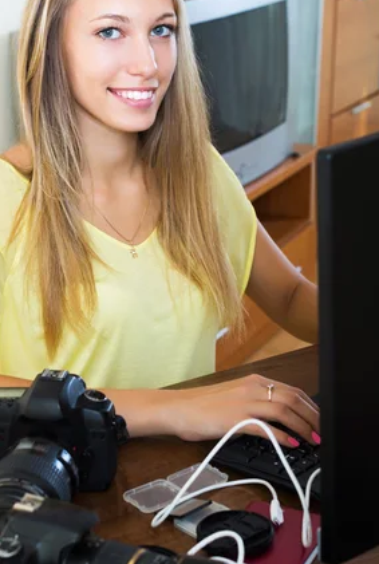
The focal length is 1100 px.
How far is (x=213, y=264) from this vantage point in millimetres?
1661

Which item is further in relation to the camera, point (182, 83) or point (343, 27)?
point (343, 27)

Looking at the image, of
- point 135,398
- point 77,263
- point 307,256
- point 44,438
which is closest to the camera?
point 44,438

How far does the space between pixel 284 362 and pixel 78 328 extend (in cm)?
30

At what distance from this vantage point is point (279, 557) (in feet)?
3.40

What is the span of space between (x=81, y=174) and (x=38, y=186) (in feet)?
0.30

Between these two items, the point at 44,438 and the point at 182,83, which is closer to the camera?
the point at 44,438

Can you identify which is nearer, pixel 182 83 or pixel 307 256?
pixel 182 83

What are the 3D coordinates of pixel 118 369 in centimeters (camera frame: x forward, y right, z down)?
(164, -11, 13)

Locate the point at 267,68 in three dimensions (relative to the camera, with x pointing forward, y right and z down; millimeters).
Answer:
(3402, 239, -657)

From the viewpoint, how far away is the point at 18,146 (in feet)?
5.42

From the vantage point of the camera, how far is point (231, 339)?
3.32 metres

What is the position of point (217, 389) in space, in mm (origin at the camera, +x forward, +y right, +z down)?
(1332, 34, 130)

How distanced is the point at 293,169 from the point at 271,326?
1.72ft

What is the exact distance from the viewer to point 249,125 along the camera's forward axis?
337 centimetres

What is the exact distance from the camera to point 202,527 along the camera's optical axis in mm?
1076

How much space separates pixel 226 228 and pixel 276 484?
0.67 meters

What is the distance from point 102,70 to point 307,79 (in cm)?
242

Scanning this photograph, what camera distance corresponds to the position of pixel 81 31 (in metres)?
1.58

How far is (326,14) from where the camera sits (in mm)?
3813

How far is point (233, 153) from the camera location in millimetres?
3279

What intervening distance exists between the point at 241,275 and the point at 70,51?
46 centimetres

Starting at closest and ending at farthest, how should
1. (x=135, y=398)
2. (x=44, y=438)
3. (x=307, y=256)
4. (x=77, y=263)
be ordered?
(x=44, y=438) < (x=135, y=398) < (x=77, y=263) < (x=307, y=256)
